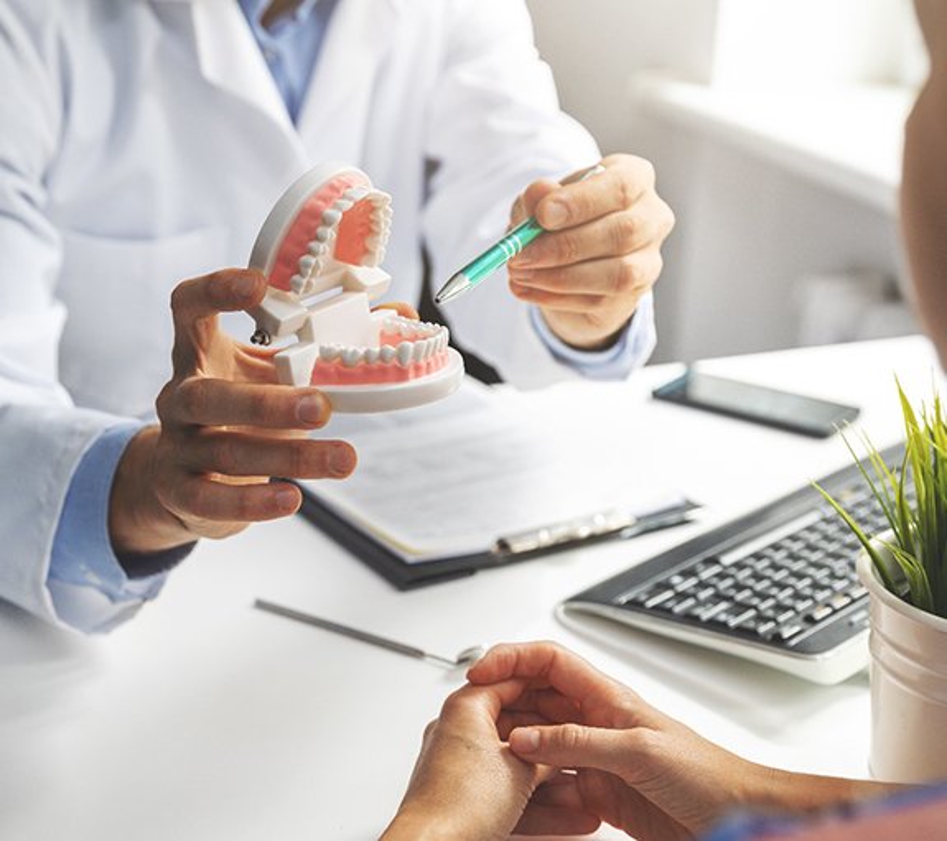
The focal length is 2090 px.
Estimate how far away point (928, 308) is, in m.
0.816
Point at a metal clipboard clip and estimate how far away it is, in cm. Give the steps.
Pixel: (592, 529)
Edges: (491, 548), (699, 507)
Span in the image = √((699 − 491)² + (548 − 507)²) = 212 px
True span ≈ 12.8 cm
Depth = focal length × true span / span in the image = 2090 × 12.8 / 212 = 126.2 cm
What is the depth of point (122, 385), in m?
1.512
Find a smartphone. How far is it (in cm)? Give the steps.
Pixel: (756, 404)
Edges: (659, 385), (852, 420)
Span in the image = √((852 − 659)² + (420 − 385)²) = 196 px
True span ≈ 13.9 cm
Depth = focal length × true span / span in the image = 2090 × 13.9 / 196 = 148.2 cm
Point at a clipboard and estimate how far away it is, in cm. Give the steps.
Pixel: (488, 483)
Edges: (303, 502), (692, 502)
Span in the image = 692 − 303 = 389 px
True span ≈ 24.5 cm
Depth = focal length × true span / span in the image = 2090 × 24.5 / 389 = 131.6 cm
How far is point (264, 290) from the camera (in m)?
0.952
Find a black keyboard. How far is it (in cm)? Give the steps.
Pixel: (761, 585)
Edges: (564, 617), (886, 525)
Span in the image = √((886 − 564)² + (617 − 525)²) = 335 px
True span ≈ 18.5 cm
Depth = focal length × true span / span in the image = 2090 × 18.5 / 335 = 115.4 cm
